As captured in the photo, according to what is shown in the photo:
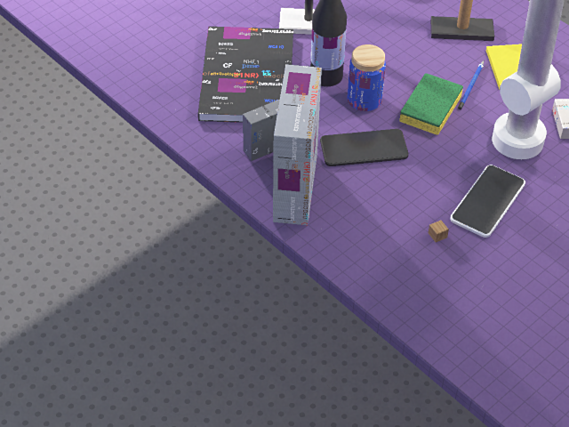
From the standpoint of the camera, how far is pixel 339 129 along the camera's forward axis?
2045mm

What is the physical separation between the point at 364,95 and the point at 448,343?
0.502 metres

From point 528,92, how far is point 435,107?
0.207 meters

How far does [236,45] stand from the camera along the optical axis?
2.157m

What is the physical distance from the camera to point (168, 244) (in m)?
2.805

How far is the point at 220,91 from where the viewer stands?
2078 millimetres

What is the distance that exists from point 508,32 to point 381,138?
0.388m

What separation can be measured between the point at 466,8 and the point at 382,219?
1.622 ft

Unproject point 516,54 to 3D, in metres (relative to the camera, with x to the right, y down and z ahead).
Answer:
(0.427, -0.293, 2.164)

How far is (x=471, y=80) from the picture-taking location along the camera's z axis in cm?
212.2

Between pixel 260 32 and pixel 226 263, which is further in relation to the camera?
pixel 226 263

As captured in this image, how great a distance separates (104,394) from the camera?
252.9 cm

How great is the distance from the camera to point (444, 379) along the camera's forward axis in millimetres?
1717

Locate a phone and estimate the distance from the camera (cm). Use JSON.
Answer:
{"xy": [364, 147], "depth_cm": 200.7}

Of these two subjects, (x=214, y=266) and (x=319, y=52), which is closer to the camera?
(x=319, y=52)

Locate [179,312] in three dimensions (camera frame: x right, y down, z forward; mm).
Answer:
(-240, 226, 2674)

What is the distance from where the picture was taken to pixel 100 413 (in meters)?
2.499

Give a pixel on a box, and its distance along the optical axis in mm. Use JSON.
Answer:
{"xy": [260, 130], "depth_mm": 1948}
